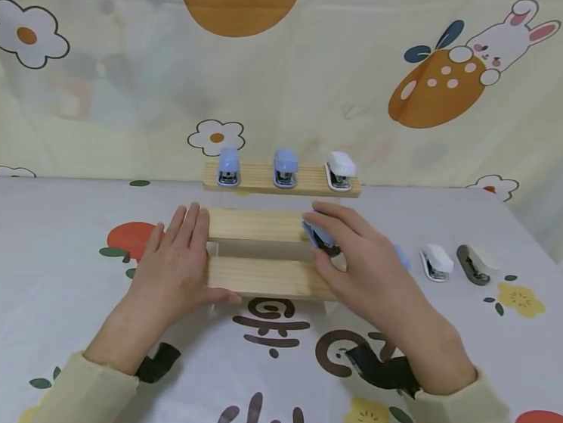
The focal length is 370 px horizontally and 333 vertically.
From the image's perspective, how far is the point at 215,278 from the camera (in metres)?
0.456

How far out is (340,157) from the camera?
1.540ft

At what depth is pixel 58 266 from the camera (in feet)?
1.600

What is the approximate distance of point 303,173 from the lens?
50.4 centimetres

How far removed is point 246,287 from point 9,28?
17.31 inches

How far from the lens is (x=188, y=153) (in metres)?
0.591

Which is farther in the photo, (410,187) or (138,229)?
(410,187)

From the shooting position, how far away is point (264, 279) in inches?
18.63

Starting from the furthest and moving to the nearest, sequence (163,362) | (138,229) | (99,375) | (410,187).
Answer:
(410,187) > (138,229) > (163,362) > (99,375)

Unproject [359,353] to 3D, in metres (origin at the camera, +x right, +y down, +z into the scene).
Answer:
(0.073, 0.154, 0.390)

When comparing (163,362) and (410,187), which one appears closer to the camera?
(163,362)

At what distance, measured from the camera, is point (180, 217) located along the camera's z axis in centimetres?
46.1

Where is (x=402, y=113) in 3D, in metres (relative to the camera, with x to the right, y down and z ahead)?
(0.182, -0.168, 0.608)

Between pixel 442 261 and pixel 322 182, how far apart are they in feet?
0.727

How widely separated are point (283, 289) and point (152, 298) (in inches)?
6.73

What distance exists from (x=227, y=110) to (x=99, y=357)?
1.262ft

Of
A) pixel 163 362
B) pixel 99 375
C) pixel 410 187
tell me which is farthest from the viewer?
pixel 410 187

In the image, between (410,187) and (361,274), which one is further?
(410,187)

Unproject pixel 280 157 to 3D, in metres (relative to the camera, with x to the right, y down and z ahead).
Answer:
(-0.001, -0.073, 0.457)

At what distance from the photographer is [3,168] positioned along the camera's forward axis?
1.924 ft

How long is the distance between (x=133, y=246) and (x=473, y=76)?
0.555 meters

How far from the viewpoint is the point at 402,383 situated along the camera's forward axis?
37.1 centimetres

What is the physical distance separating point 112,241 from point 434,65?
54.1 centimetres
